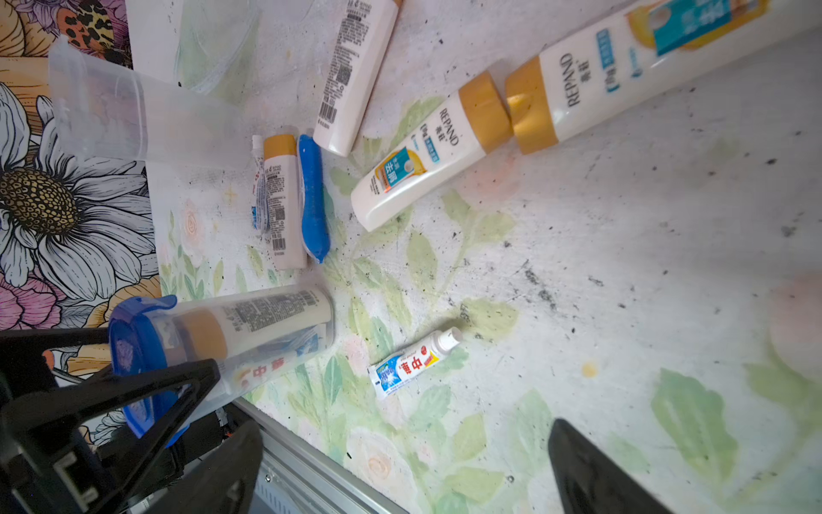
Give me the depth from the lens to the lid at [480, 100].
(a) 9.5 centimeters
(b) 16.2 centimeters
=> (b) 16.2 centimeters
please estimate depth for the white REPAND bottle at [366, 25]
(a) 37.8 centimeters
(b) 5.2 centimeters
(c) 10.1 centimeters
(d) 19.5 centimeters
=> (d) 19.5 centimeters
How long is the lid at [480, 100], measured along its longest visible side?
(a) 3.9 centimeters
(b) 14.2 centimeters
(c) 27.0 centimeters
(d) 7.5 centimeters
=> (a) 3.9 centimeters
